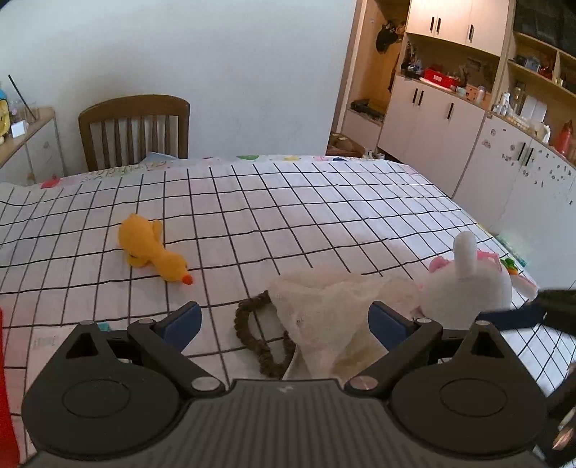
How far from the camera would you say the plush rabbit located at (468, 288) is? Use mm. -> 197 millimeters
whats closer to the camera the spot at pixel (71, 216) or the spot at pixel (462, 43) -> the spot at pixel (71, 216)
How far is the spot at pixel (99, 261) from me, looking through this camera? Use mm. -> 250 millimeters
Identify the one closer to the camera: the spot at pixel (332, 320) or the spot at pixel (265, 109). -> the spot at pixel (332, 320)
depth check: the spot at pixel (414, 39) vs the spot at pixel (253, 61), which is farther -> the spot at pixel (414, 39)
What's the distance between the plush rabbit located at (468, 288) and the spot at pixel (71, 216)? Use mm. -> 483 millimeters
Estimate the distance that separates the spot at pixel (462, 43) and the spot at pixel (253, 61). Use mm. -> 1780 millimeters
